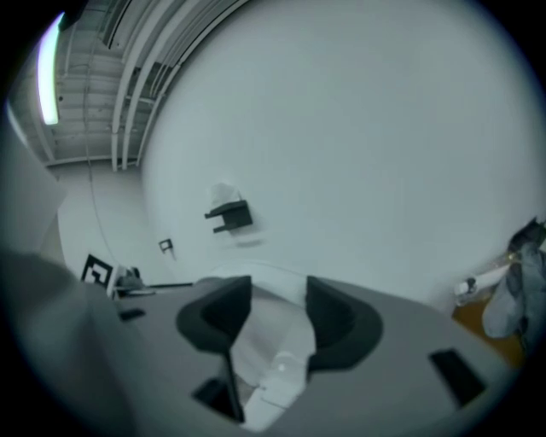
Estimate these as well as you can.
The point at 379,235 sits 11.5 in from the camera.
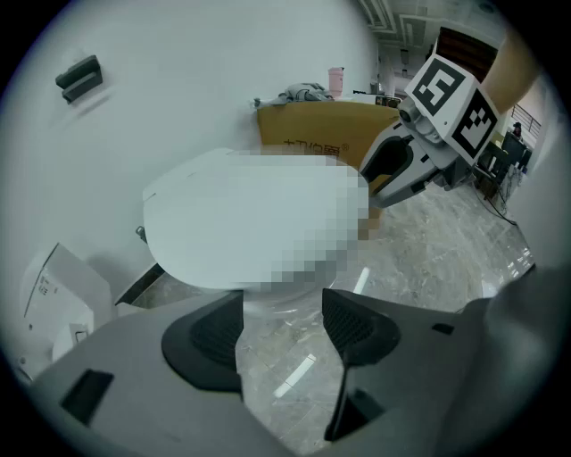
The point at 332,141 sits 21.1 in from the camera.
